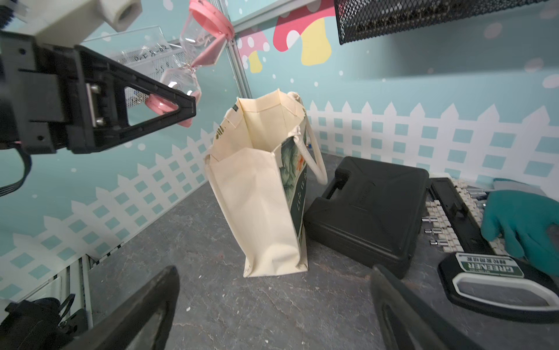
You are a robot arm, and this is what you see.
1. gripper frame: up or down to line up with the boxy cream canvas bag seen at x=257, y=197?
Shift down.
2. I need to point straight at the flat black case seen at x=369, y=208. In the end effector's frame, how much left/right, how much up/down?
Go 18.1cm right and 14.6cm down.
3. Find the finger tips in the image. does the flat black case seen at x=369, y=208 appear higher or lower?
The flat black case seen at x=369, y=208 is higher in the image.
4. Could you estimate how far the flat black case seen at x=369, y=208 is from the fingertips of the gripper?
Estimated at 33.9cm.
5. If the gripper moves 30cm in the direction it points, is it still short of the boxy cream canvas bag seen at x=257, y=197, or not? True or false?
False
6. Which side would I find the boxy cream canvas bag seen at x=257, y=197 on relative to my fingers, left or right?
My answer: left.
